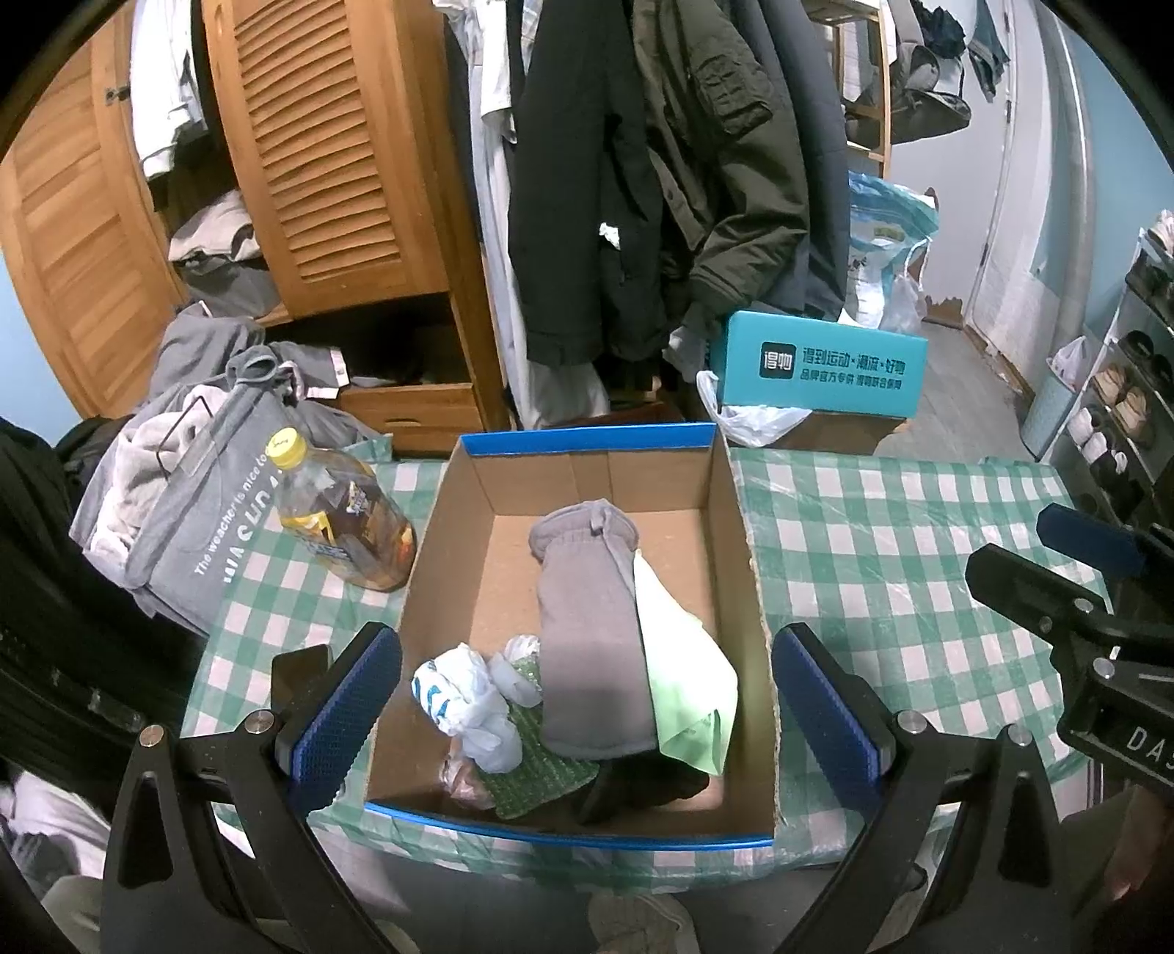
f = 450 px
Q: Measure the grey garment @ (596, 700) to the teal carton @ (768, 359), straight line. In centimeters, please. Roughly is fine.
A: Approximately 50 cm
Q: The teal carton is how far from the camera (centimeters)? Roughly is fine.
A: Approximately 57 cm
Q: Give an estimate of the distance between the yellow cap @ (287, 445) and the plain pale-green soft cloth @ (690, 677). In centimeters, please. Roughly is fine.
A: Approximately 33 cm
Q: width of the grey garment @ (596, 700) (centimeters)? Roughly is fine.
A: Approximately 7 cm
